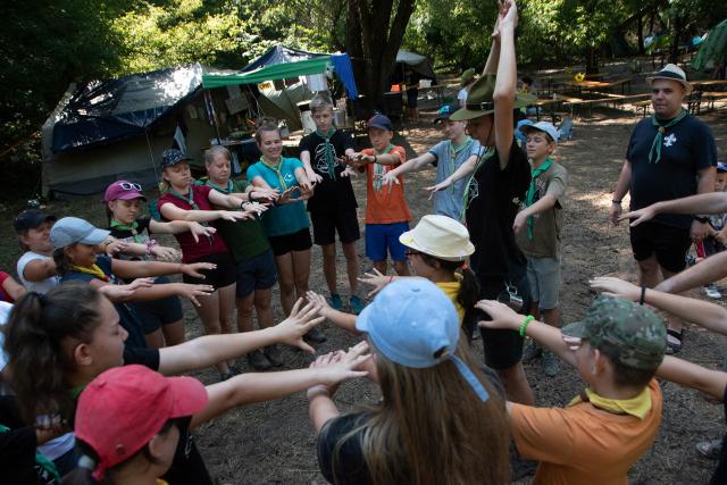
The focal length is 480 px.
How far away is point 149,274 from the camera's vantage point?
3.19 meters

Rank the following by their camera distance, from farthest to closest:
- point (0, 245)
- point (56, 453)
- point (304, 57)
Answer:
point (304, 57)
point (0, 245)
point (56, 453)

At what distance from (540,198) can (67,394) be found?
10.7 feet

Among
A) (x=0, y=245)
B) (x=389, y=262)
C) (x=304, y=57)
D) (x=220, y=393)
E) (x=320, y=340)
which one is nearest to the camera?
(x=220, y=393)

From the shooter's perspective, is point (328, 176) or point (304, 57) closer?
point (328, 176)

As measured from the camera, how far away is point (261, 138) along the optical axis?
4.21m

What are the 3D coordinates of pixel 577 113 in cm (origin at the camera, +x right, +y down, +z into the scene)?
(680, -411, 1535)

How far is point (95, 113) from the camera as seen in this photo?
1132 centimetres

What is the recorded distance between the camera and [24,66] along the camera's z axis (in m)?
11.6

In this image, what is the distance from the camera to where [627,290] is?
2051 mm

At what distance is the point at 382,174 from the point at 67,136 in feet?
31.8

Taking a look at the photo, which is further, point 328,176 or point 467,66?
point 467,66

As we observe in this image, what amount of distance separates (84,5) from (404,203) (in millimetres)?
12579

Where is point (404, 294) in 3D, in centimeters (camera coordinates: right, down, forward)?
(12, 15, 136)

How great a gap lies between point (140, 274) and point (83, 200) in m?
9.96

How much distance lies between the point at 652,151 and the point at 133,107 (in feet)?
36.8

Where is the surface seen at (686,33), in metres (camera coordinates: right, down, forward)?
(15.94, -10.31, 23.84)

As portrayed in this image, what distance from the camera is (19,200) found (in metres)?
12.2

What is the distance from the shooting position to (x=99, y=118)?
36.9 feet

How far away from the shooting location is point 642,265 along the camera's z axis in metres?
4.08

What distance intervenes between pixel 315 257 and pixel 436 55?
30.7 meters

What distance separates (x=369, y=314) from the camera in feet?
4.69

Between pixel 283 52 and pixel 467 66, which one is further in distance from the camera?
pixel 467 66
